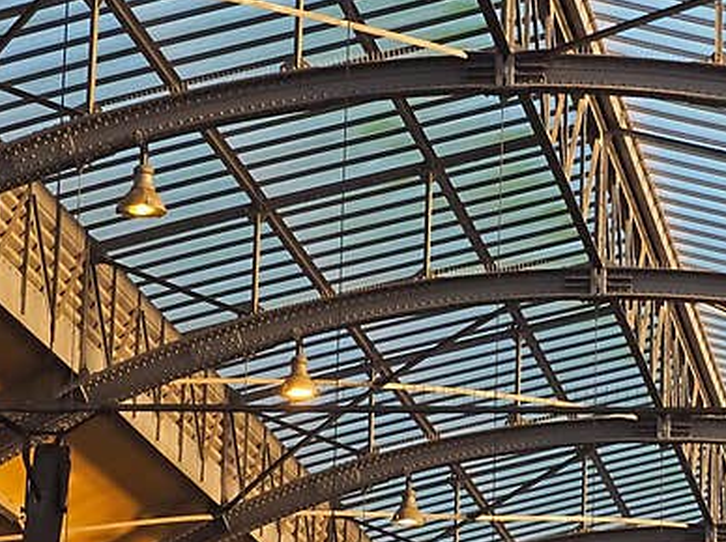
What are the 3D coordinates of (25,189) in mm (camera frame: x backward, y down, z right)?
(-37378, -1076, -4481)

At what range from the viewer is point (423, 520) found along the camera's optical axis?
4310 centimetres

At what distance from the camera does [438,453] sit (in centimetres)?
4444

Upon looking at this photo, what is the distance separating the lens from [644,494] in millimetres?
55571

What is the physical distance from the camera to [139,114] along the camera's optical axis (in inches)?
1267

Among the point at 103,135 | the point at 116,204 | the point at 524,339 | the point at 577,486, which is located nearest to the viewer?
the point at 103,135

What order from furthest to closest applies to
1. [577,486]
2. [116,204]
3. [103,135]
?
[577,486], [116,204], [103,135]

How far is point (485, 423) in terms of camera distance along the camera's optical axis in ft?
159

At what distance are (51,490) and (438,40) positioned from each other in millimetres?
8754

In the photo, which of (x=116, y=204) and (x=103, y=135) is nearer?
(x=103, y=135)

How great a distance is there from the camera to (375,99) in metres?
31.8

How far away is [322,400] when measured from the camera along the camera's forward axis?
4793cm

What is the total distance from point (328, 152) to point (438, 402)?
11.3m

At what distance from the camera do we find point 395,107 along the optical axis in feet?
121

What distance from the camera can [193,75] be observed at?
36.3 metres

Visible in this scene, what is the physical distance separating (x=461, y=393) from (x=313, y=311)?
4689 mm

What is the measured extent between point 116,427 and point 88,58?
32.3 ft

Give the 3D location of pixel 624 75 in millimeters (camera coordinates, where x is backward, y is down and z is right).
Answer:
(-31226, -2200, 2932)

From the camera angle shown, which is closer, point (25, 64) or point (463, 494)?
point (25, 64)

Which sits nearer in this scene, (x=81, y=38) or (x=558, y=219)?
(x=81, y=38)

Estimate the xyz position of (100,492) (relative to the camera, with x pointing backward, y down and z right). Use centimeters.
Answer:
(-4591, 364, -431)

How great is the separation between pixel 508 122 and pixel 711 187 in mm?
3995

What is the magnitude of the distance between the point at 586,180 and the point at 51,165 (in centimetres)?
813
